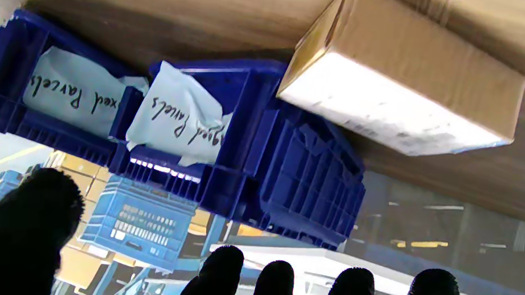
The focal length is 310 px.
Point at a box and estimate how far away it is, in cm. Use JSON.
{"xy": [402, 88], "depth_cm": 16.4}
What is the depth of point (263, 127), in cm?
24.8
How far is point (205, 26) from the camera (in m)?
0.258
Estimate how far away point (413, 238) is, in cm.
49.8
